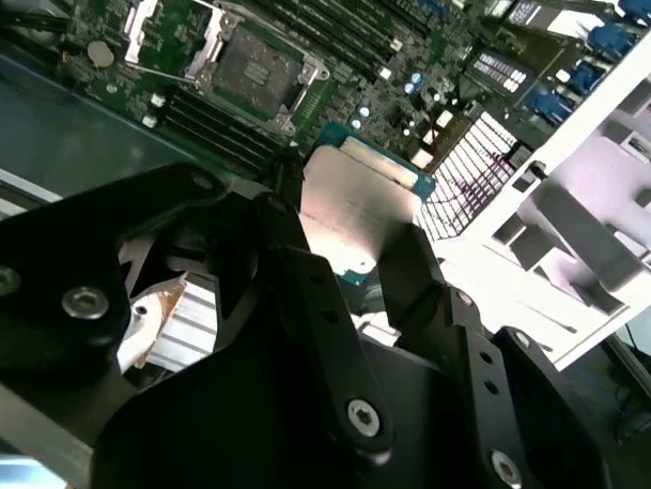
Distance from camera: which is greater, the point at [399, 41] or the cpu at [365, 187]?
the point at [399, 41]
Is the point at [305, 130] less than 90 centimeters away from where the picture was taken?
yes
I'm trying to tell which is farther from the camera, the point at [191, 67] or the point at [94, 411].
the point at [191, 67]
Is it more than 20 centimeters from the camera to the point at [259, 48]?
yes
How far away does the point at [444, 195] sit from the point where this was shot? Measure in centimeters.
roughly 31.4 centimeters
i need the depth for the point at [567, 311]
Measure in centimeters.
roughly 52.2 centimeters
